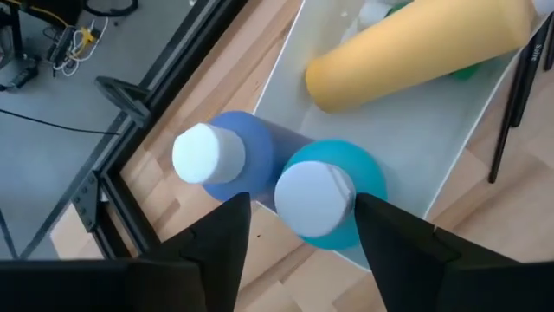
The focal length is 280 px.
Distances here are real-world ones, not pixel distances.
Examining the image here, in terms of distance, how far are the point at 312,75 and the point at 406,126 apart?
91 millimetres

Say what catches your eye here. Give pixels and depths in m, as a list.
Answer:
- white tub (434, 148): 0.230 m
- white cap (313, 198): 0.098 m
- teal paint bottle (368, 177): 0.115 m
- blue bottle (251, 156): 0.137 m
- yellow bottle (415, 43): 0.171 m

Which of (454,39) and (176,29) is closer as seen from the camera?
(454,39)

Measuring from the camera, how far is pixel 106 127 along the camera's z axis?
1717mm

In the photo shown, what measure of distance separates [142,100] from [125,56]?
161.4 centimetres

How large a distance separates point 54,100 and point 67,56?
13.22 inches

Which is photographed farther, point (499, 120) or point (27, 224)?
point (27, 224)

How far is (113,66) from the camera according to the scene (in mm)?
1719

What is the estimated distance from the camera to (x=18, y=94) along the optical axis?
7.148 feet

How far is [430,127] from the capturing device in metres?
0.23

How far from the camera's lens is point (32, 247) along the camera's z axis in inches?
78.42

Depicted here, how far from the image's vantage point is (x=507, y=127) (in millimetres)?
209

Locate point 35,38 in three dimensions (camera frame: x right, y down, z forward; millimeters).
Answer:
(-1802, -884, 2047)

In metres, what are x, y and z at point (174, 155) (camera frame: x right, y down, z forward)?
(-0.047, -0.001, 0.126)

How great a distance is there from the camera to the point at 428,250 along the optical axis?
0.06 metres

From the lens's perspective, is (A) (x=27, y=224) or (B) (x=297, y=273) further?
(A) (x=27, y=224)

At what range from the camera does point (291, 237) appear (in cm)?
27.7

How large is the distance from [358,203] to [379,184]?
0.84 inches
